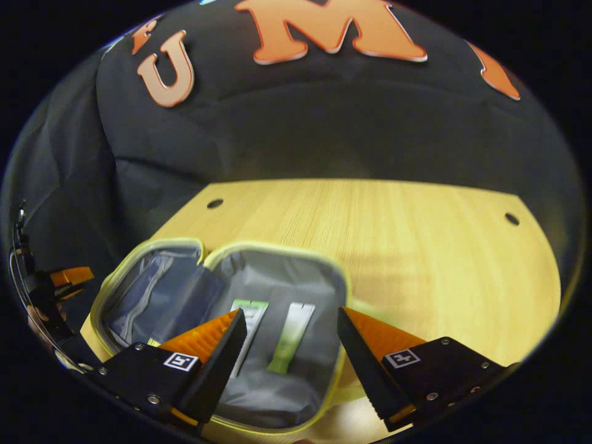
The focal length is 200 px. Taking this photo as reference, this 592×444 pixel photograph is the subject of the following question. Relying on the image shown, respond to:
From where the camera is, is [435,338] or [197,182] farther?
[197,182]

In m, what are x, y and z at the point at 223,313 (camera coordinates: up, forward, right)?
(-0.160, 0.261, -0.111)

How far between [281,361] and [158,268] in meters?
0.316

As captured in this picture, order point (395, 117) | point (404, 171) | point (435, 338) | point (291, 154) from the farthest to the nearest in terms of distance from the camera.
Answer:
point (291, 154)
point (404, 171)
point (395, 117)
point (435, 338)

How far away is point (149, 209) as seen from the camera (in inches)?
23.43

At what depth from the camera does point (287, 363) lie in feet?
0.629

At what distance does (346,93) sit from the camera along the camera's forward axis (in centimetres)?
31.3

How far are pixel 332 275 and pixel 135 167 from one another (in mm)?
804

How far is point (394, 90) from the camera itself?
0.895ft

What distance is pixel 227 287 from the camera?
29.9 cm

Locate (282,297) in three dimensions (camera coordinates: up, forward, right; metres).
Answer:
(-0.131, 0.282, -0.020)

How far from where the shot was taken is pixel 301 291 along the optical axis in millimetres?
284

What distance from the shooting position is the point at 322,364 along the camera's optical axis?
18.3 centimetres

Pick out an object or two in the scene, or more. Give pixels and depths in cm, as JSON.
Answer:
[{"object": "wooden table", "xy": [414, 247], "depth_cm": 32.2}, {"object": "pale yellow suitcase", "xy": [335, 271], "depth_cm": 24.4}]

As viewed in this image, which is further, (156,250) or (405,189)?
(405,189)

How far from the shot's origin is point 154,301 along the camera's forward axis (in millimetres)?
270

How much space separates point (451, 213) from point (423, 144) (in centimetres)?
19.4

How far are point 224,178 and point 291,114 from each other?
33.5cm
